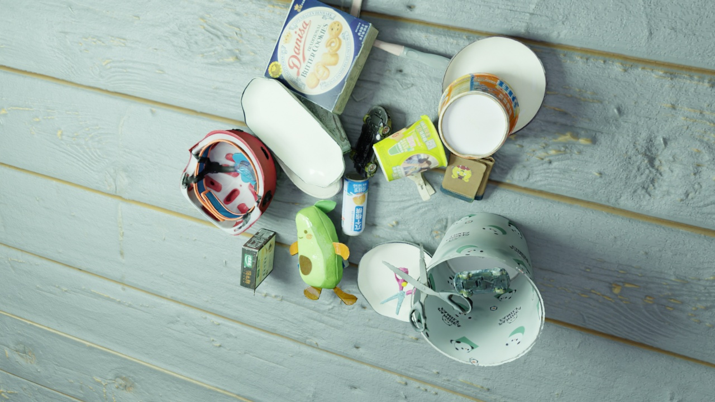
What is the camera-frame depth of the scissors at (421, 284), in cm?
90.6
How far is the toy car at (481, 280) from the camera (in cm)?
85.2
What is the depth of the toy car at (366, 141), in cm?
107.8
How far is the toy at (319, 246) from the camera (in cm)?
116.8
